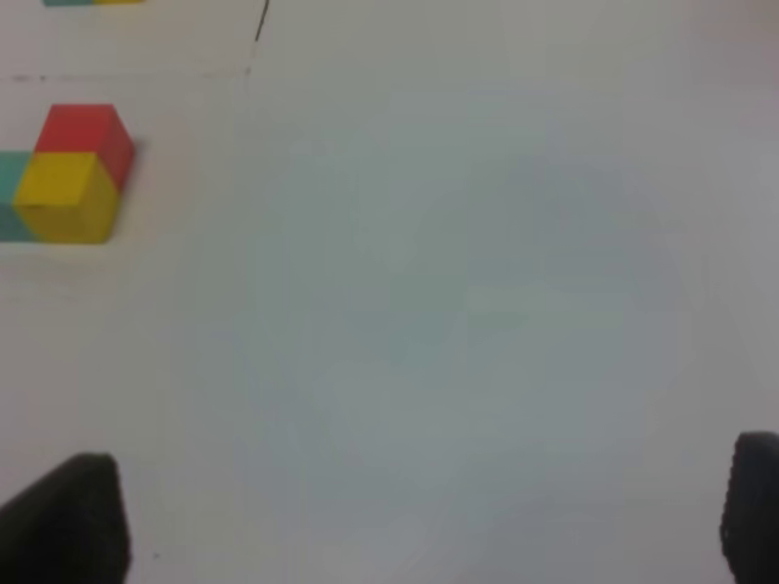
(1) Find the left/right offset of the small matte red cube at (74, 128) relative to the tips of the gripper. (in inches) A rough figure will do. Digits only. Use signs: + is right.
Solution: -7
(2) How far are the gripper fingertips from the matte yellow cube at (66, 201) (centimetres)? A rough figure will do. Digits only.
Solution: 37
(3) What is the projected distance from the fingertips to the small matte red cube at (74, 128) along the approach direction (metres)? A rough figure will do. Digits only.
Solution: 0.37
